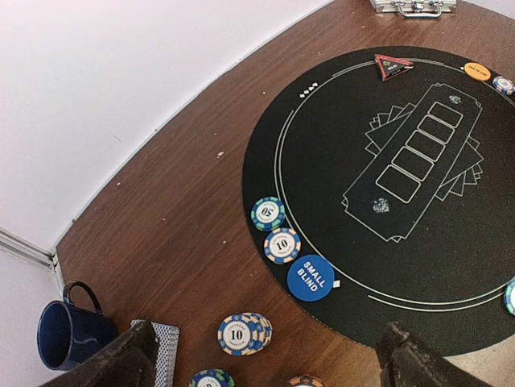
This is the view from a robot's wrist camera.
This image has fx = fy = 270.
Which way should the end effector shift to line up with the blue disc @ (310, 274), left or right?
right
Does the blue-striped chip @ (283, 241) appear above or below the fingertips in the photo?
above
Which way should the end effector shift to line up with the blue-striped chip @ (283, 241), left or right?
right
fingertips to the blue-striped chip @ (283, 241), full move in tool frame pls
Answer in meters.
0.017 to the right, 0.072 down, 0.184 forward
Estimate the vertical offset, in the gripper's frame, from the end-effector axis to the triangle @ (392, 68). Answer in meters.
0.131 up
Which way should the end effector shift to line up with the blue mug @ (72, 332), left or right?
left
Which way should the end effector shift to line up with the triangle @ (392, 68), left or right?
right
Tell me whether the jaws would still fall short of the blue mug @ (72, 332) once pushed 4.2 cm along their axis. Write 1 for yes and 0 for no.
1
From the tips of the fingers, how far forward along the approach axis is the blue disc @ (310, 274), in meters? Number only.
0.150
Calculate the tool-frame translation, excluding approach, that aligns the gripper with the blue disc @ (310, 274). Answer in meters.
0.043 to the right, 0.090 down
